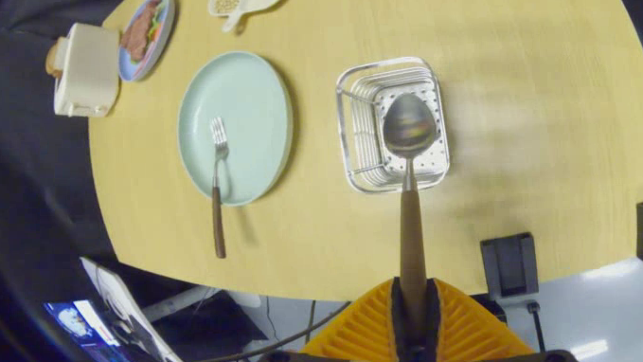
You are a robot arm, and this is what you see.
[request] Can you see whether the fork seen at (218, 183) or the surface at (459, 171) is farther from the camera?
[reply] fork seen at (218, 183)
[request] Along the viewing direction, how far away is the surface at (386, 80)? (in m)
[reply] 0.255
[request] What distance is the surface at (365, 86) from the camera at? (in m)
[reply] 0.257
